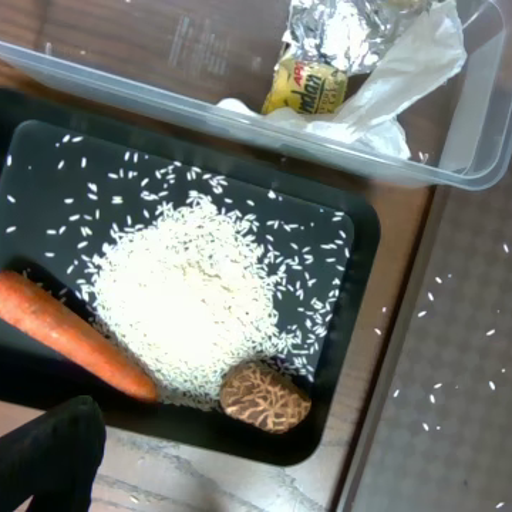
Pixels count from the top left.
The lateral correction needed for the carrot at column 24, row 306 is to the left.
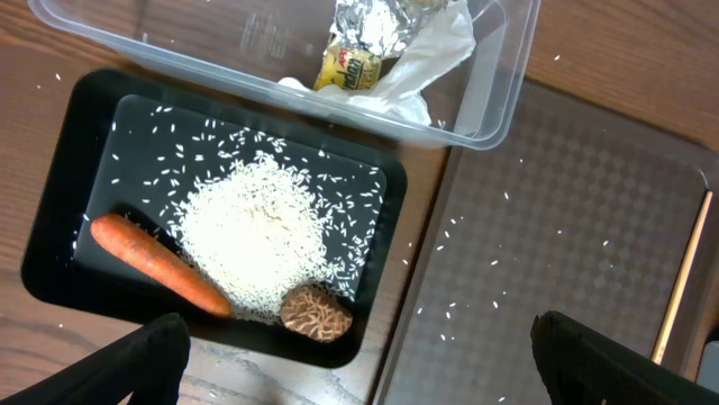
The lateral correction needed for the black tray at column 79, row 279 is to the left.
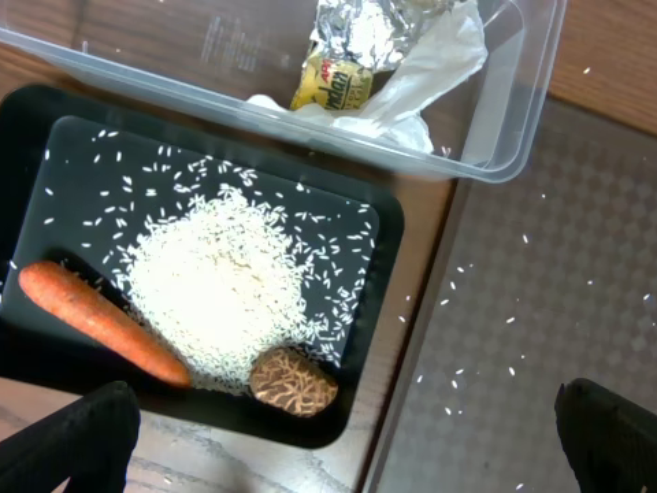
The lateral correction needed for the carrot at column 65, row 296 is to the left.
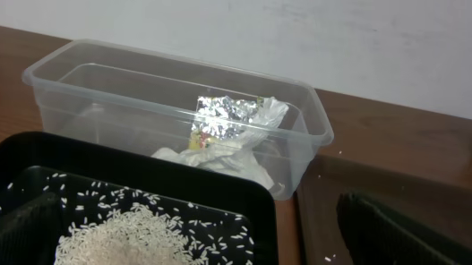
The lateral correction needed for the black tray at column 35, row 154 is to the left.
